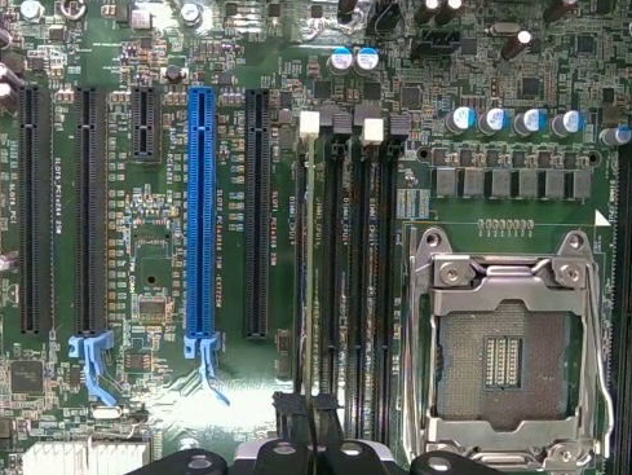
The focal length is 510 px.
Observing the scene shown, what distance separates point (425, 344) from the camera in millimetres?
197

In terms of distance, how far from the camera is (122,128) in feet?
0.620

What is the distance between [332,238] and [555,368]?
101 mm

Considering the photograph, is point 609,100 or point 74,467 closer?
point 74,467

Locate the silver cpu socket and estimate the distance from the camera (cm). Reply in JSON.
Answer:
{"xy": [507, 348], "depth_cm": 20.0}

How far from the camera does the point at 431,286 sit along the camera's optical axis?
19.6 centimetres

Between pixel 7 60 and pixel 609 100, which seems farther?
pixel 609 100

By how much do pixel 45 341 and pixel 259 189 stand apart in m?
0.100

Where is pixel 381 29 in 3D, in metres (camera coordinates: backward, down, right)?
(-0.194, -0.078, 0.024)

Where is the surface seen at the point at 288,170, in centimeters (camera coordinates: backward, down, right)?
(-19.4, -2.5, -1.0)

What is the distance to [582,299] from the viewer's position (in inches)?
7.80

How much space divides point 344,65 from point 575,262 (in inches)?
4.53

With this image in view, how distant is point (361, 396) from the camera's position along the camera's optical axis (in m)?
0.196

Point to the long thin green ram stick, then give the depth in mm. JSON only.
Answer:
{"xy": [310, 260], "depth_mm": 190}

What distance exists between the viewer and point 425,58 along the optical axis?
0.649 ft

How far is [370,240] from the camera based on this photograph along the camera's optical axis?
0.642 feet

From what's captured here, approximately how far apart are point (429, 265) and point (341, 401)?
6.2cm

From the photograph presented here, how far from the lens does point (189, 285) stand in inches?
7.26
